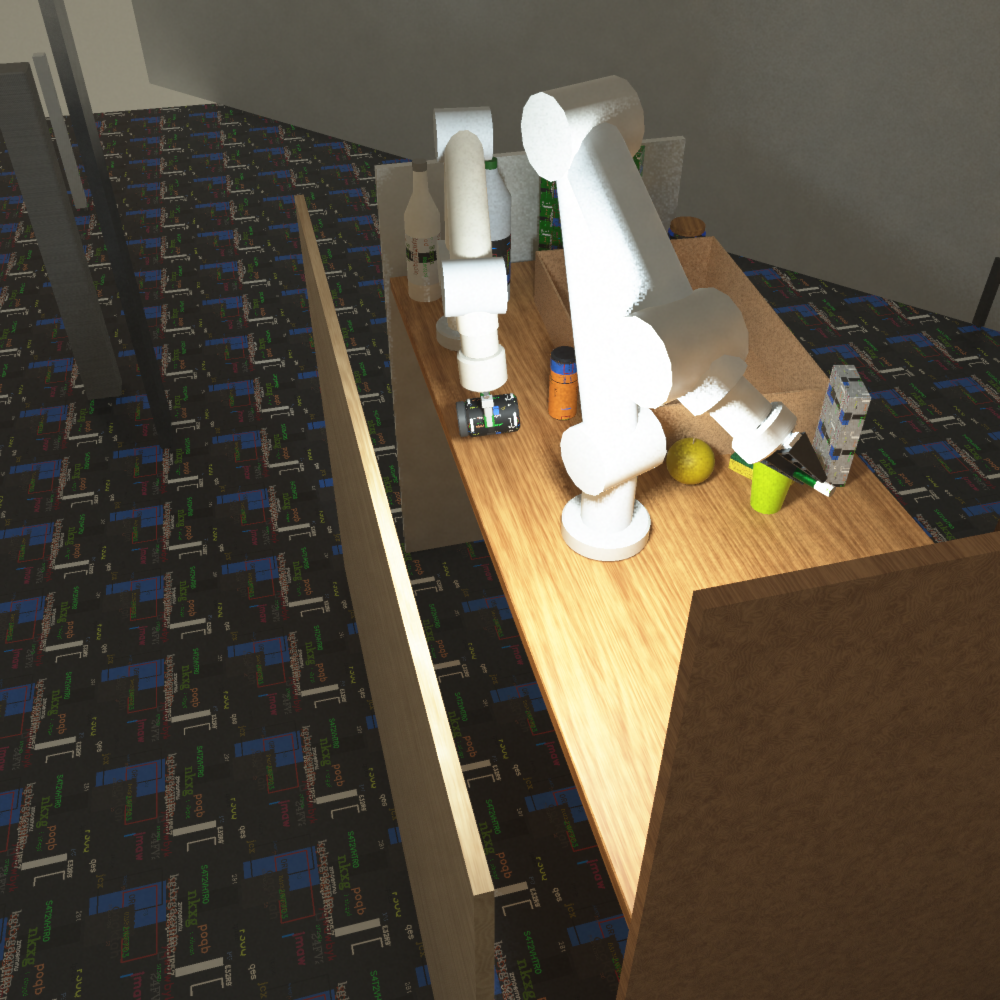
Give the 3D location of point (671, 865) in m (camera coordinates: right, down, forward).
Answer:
(0.170, 0.361, 0.974)

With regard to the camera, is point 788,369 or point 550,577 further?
point 788,369

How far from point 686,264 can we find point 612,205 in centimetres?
106.5

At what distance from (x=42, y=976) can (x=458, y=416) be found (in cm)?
137.9

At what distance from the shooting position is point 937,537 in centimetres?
290.7

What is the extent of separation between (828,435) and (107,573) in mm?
2023

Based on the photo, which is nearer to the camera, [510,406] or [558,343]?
[510,406]

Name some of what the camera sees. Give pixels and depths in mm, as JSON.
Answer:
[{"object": "bottle", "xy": [422, 238], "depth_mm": 2073}, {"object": "box", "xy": [841, 422], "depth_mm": 1606}]

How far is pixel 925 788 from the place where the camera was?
3.319 feet

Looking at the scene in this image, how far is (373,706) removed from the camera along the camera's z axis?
7.968 ft

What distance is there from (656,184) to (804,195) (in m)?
1.933

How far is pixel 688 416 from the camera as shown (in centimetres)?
168.7

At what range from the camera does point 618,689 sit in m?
1.357

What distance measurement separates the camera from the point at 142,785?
225.5cm

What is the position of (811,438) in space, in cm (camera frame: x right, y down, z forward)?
(56.2, -11.1, 177.6)

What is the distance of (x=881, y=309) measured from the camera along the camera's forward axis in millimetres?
3928

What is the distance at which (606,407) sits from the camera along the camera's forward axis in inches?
55.65

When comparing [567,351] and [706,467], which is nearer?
[706,467]
